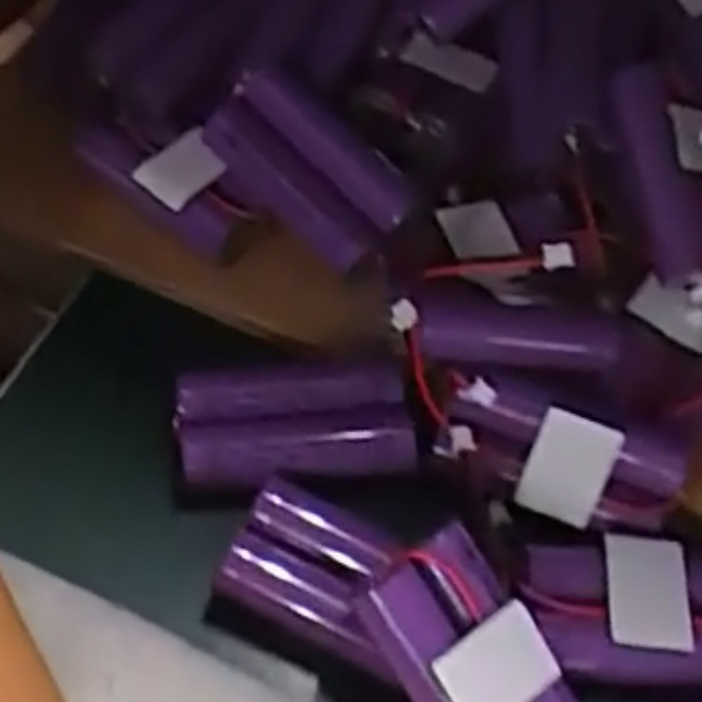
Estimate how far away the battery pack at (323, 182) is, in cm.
35.5
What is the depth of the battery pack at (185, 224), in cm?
37.9
